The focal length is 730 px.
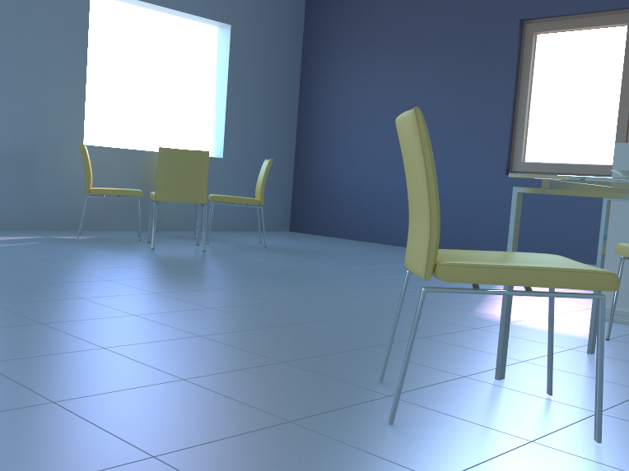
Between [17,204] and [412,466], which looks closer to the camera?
[412,466]

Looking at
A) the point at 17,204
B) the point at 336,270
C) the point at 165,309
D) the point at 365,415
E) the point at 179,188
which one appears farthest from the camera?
the point at 17,204

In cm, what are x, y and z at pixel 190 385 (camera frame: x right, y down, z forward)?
(-31, 37, 180)

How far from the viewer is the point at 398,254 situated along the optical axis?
5985 mm

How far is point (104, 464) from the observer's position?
128cm

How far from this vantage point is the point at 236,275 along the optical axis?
3.93m

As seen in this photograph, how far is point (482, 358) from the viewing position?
2.35 m

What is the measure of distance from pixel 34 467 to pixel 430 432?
81 centimetres

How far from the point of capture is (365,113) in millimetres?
7108

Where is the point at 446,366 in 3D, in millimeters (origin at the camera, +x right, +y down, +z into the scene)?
(400, 397, 2214)

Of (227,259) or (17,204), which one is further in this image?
(17,204)

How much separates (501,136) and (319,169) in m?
2.07

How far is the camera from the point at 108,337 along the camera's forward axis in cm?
226

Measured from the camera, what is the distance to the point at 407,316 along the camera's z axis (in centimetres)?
306

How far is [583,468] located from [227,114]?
6000mm

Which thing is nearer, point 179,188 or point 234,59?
point 179,188

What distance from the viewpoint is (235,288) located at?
136 inches

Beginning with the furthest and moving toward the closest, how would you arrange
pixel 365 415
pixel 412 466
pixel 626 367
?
pixel 626 367 > pixel 365 415 > pixel 412 466

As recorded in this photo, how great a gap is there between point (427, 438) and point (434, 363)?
2.29 ft

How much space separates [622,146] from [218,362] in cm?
216

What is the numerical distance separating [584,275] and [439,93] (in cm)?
517

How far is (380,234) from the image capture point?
6.98 meters

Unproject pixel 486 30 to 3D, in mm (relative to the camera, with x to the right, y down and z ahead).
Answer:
(1446, -1734, 6204)
